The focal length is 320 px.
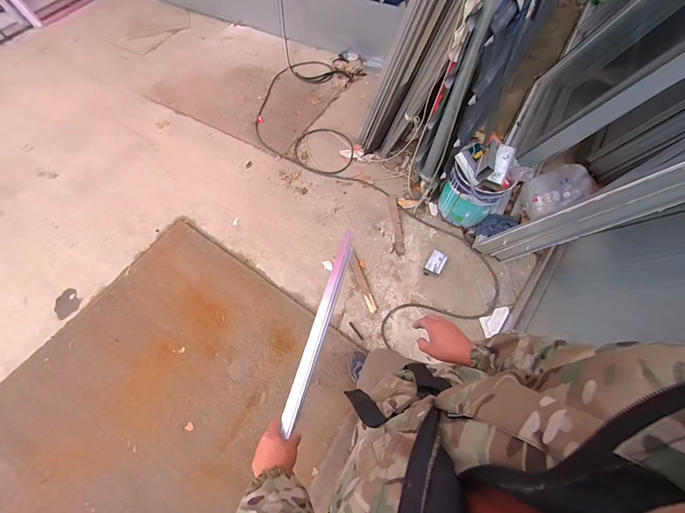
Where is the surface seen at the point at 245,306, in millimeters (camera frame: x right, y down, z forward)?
(-480, 250, 1568)

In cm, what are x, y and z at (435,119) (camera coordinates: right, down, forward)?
(44.2, -65.0, 149.8)

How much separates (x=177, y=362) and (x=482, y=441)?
5.083ft

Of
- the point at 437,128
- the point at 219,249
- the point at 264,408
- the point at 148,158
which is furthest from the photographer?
the point at 148,158

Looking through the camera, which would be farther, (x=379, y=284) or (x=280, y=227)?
(x=280, y=227)

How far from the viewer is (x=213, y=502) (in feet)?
3.994

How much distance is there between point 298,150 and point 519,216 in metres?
1.378

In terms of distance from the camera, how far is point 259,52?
94.40 inches

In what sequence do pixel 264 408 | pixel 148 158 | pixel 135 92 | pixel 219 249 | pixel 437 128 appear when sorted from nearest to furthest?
pixel 264 408, pixel 437 128, pixel 219 249, pixel 148 158, pixel 135 92

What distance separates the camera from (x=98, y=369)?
1486 millimetres

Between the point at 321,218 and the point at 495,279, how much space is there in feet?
3.217

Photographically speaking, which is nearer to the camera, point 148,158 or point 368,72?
point 148,158

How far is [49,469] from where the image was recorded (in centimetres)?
130.9

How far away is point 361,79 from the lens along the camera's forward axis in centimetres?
235.0

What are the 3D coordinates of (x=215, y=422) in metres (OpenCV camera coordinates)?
(-0.547, 0.715, 1.358)

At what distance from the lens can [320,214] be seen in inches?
72.17

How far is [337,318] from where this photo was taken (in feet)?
5.035

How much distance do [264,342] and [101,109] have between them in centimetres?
206.0

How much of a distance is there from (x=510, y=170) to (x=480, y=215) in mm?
281

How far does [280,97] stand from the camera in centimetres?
224.6

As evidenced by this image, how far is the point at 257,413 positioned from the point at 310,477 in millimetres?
332

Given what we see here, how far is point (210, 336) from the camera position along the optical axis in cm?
152.1

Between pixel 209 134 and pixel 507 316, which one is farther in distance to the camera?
pixel 209 134
